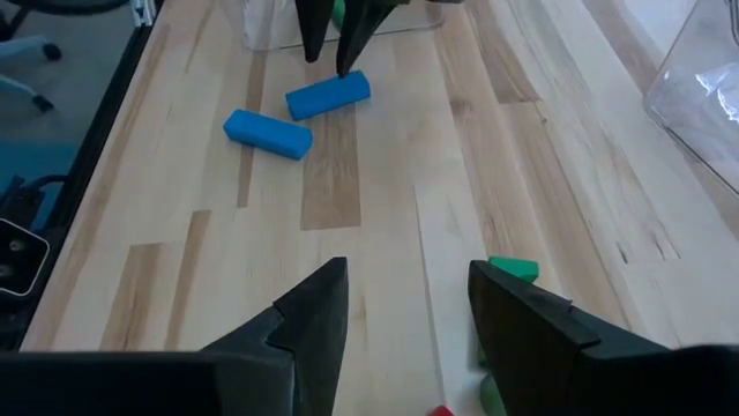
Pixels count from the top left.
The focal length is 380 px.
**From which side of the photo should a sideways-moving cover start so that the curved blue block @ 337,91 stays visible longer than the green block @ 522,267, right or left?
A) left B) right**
B)

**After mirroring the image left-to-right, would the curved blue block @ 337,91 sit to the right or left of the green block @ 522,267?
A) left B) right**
B)

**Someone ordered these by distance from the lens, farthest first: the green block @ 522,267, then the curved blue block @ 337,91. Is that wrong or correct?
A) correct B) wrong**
B)

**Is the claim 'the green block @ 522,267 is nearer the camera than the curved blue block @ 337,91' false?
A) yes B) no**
B)

